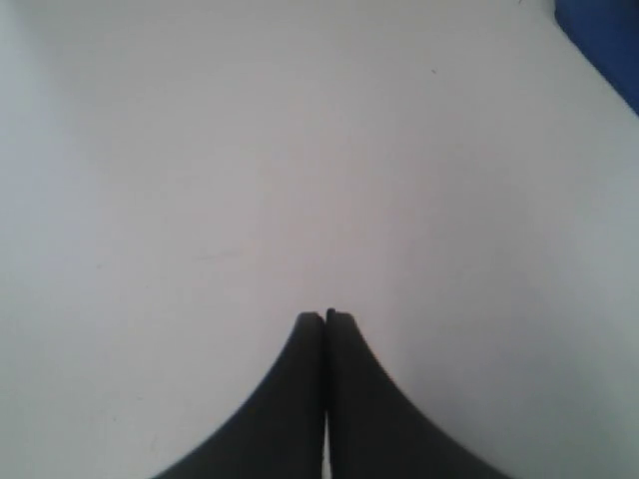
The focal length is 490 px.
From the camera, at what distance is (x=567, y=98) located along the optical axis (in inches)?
14.29

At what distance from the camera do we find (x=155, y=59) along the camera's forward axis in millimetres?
432

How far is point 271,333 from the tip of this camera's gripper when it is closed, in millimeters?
127

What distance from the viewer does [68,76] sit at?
41.9 cm

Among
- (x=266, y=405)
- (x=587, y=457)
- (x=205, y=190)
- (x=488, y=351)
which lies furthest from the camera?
(x=205, y=190)

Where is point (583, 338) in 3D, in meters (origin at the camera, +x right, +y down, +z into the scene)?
(0.125, 0.057, 0.233)

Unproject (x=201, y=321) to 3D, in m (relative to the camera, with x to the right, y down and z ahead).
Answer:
(-0.059, 0.053, 0.248)

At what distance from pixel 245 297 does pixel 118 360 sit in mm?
66

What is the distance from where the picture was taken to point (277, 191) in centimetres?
31.1

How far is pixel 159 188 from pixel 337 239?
12.3 cm

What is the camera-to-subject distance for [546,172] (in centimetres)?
31.2

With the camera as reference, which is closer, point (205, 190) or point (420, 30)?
point (205, 190)

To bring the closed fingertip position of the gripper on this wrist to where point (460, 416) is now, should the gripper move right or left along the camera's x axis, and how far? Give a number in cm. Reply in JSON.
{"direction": "right", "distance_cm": 5.9}

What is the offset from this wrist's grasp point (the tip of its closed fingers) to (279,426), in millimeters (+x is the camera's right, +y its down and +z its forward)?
(-7, -2, -49)

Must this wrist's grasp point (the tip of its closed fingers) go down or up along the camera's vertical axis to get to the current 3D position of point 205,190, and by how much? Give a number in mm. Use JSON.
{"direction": "up", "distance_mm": 49}

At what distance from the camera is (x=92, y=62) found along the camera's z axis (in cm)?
43.3

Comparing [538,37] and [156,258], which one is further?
[538,37]

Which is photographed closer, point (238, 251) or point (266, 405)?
point (266, 405)

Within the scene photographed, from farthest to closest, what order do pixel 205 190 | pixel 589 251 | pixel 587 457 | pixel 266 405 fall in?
pixel 205 190
pixel 589 251
pixel 587 457
pixel 266 405

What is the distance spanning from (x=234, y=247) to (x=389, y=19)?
286mm

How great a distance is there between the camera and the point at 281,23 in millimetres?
460

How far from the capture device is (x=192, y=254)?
0.911 feet

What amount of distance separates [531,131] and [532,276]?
127 mm

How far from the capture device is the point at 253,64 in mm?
417

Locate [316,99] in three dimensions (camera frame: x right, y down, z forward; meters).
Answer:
(-0.001, -0.091, 0.378)

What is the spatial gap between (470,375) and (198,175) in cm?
20.5

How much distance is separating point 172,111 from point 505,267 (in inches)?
10.36
